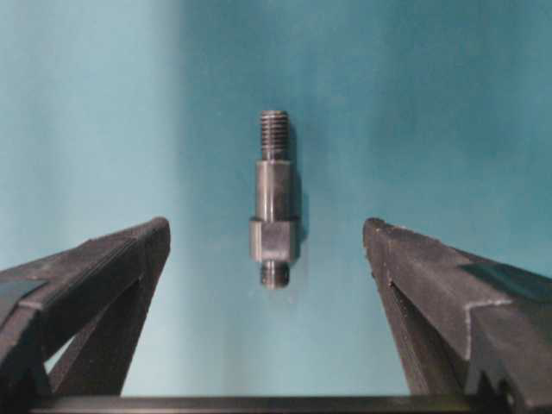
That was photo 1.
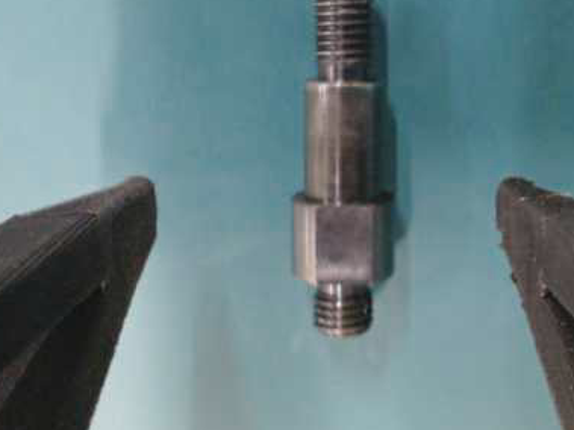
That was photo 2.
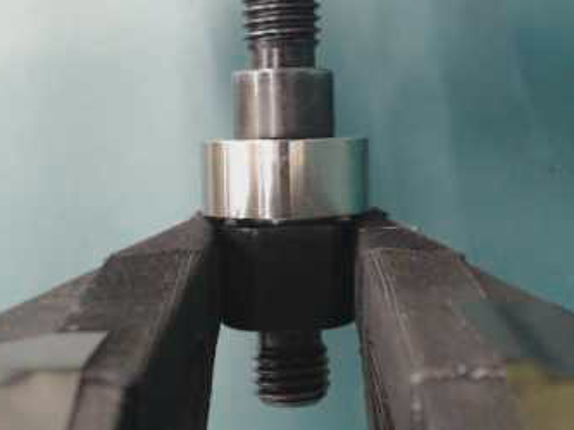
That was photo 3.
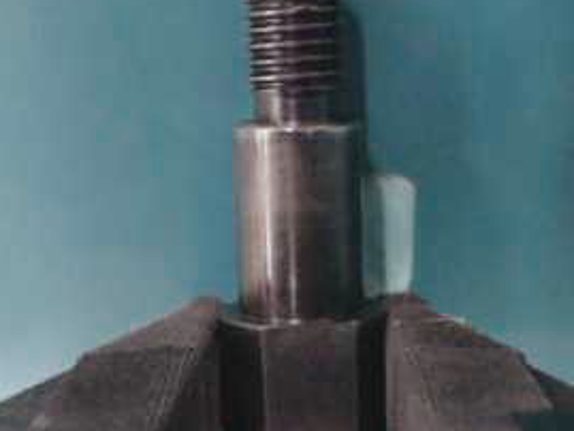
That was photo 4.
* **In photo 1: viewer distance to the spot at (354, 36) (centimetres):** 20.8
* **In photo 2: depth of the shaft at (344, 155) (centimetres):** 18.1
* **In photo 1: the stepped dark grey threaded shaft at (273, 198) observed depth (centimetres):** 20.8
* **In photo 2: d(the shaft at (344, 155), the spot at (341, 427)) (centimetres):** 6.3
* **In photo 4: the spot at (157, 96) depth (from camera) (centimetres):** 17.2
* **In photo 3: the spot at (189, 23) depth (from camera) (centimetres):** 27.7
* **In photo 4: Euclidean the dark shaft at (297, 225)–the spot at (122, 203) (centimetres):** 3.0
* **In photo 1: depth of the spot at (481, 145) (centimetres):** 21.9
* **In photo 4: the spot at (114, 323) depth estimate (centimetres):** 17.9
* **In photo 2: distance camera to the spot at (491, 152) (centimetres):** 19.3
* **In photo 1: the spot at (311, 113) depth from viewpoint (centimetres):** 21.4
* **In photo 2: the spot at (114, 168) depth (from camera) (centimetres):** 19.5
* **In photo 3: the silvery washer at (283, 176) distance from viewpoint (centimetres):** 15.4
